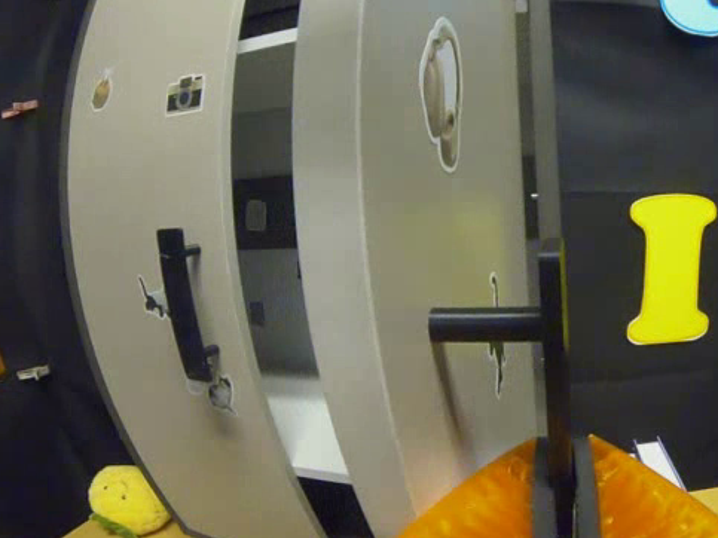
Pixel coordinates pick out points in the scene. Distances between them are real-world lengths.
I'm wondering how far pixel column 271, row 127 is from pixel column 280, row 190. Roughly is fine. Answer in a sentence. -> The distance is about 35 mm.
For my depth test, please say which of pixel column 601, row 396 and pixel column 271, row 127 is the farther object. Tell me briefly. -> Probably pixel column 601, row 396.
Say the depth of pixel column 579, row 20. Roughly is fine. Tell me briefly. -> Estimated at 222 mm.
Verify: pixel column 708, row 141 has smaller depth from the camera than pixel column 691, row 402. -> Yes.
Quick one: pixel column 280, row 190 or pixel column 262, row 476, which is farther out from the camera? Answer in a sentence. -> I'd go with pixel column 280, row 190.
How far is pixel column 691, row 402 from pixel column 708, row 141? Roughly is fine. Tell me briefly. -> Estimated: 200 mm.
